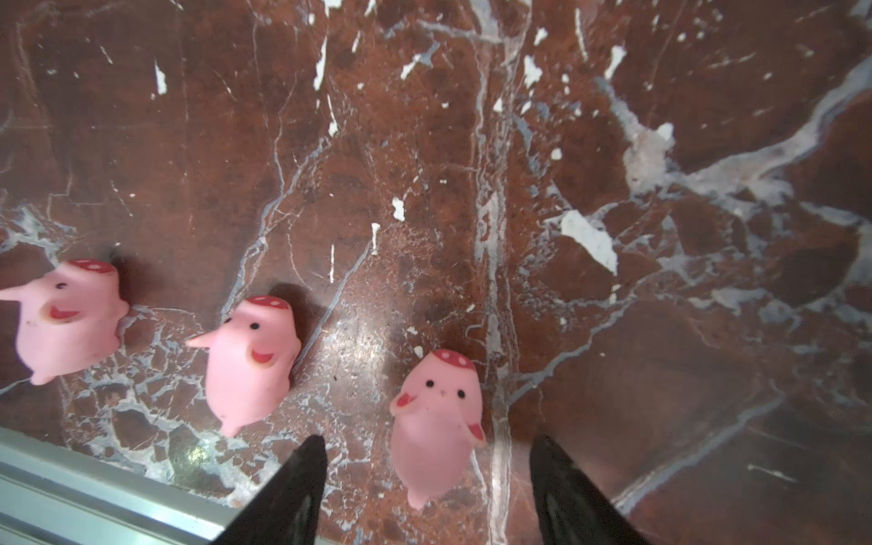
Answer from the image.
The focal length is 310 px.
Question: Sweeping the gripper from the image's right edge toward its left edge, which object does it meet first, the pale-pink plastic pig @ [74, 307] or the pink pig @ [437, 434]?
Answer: the pink pig

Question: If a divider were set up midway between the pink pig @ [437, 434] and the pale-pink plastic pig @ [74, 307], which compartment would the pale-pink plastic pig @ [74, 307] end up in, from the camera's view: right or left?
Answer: left

